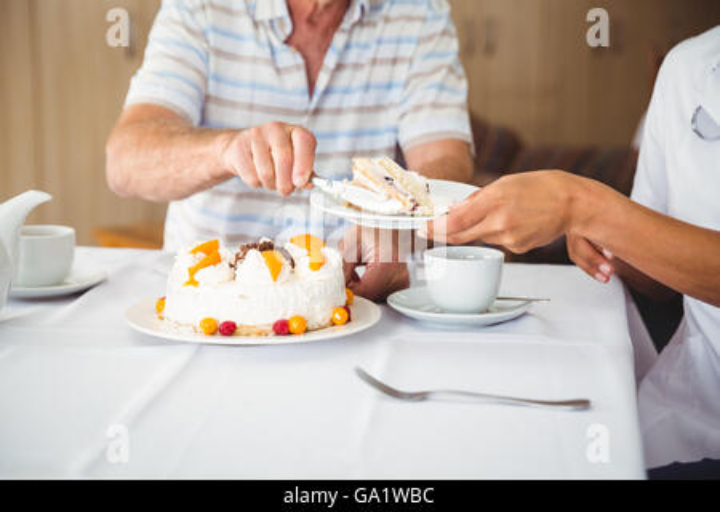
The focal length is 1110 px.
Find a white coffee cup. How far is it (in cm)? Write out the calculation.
Pixel: (463, 277)
Opposite edges: (426, 276), (500, 280)
Size in pixels = √((500 - 426)² + (280 - 276)²) = 74 px
Real size ≈ 8.2 cm
Distance = focal length · real size / size in pixels = 1110 · 8.2 / 74 = 123.0 cm
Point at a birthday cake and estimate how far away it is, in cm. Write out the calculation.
Pixel: (256, 288)
Opposite edges: (157, 301), (344, 285)
Size in pixels = √((344 - 157)² + (301 - 285)²) = 188 px
Real size ≈ 19.7 cm
Distance = focal length · real size / size in pixels = 1110 · 19.7 / 188 = 116.3 cm
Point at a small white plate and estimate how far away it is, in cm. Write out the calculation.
Pixel: (160, 328)
Opposite edges: (132, 325), (378, 319)
Size in pixels = √((378 - 132)² + (325 - 319)²) = 246 px
Real size ≈ 26.7 cm
Distance = focal length · real size / size in pixels = 1110 · 26.7 / 246 = 120.5 cm
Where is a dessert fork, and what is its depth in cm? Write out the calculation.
Pixel: (469, 396)
Opposite edges: (357, 375), (589, 407)
Size in pixels = √((589 - 357)² + (407 - 375)²) = 234 px
Real size ≈ 21.2 cm
Distance = focal length · real size / size in pixels = 1110 · 21.2 / 234 = 100.6 cm
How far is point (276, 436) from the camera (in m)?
0.95
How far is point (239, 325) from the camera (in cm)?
114.9
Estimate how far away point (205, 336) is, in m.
1.13
